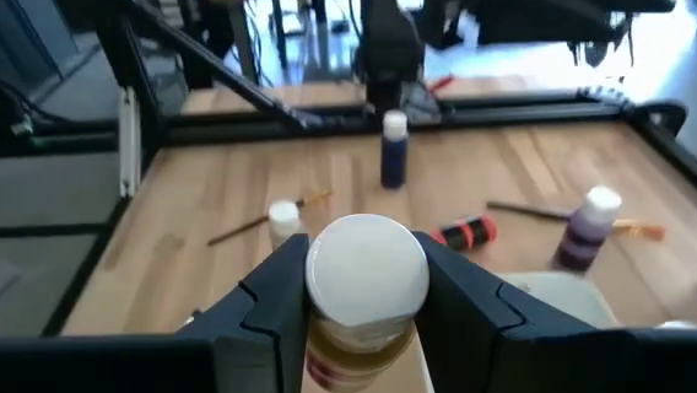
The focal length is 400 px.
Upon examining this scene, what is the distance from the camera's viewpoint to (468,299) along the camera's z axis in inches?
2.90

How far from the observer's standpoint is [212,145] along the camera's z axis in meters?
0.627

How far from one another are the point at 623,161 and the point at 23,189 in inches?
33.73

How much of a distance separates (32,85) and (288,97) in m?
2.966

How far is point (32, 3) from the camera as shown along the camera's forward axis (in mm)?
2676

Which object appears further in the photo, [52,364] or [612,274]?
[612,274]

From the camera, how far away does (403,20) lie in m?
0.529

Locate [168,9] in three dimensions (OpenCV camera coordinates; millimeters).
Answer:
(-726, -756, 1548)

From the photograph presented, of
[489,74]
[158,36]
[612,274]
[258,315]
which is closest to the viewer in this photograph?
[258,315]

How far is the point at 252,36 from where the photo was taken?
1.619 metres

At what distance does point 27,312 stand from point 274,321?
1.776 ft

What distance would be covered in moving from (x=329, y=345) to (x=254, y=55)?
1.721m

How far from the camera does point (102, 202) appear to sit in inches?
21.31

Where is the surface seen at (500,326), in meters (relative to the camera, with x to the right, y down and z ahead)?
(0.024, 0.020, 0.065)

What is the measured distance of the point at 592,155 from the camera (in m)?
0.566

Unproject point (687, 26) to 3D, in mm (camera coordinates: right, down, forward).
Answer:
(2455, -1231, 2955)

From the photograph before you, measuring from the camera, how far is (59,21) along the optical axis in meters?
2.932

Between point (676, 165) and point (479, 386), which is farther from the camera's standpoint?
point (676, 165)

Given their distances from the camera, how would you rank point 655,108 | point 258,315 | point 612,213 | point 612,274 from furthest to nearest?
point 655,108 > point 612,274 > point 612,213 > point 258,315

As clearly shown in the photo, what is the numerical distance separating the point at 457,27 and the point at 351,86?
48.1 cm

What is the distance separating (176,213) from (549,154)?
0.517 meters

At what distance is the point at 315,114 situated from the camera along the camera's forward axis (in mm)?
647

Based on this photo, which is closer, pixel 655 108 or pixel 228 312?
pixel 228 312
